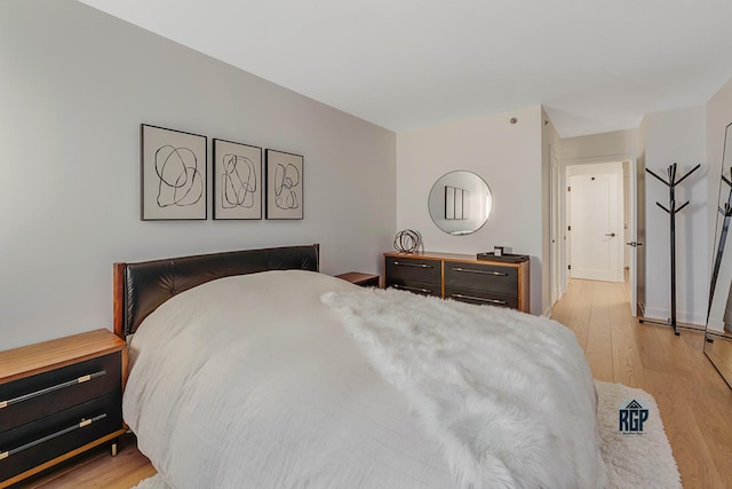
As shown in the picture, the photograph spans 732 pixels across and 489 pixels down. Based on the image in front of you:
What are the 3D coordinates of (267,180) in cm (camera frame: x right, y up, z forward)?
(-82, 53, 286)

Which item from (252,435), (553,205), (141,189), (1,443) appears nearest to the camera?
(252,435)

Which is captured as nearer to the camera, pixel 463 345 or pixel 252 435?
pixel 252 435

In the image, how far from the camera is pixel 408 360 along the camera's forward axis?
4.48 feet

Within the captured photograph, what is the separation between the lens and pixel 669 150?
3.81 metres

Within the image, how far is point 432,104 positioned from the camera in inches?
138

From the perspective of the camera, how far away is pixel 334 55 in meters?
2.47

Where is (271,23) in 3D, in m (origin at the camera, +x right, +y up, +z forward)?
(-0.57, 1.34, 2.09)

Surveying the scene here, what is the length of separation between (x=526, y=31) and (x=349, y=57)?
3.90ft

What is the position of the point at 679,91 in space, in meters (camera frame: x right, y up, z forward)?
(2.94, 1.43, 3.21)

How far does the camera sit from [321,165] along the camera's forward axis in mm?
3408

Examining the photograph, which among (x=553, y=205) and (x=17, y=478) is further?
(x=553, y=205)

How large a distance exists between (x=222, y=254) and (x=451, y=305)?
1.64 metres

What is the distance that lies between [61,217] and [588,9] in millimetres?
3137

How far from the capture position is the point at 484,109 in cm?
365

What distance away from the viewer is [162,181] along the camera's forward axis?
2215 mm

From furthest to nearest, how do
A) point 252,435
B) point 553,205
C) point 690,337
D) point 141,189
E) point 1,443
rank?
point 553,205, point 690,337, point 141,189, point 1,443, point 252,435

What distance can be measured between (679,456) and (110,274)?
10.6 ft

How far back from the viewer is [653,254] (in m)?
3.97

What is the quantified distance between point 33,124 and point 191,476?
1.87 metres

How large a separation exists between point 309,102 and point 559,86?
227 cm

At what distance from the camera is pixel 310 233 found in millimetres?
3293

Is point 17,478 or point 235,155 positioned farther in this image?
point 235,155
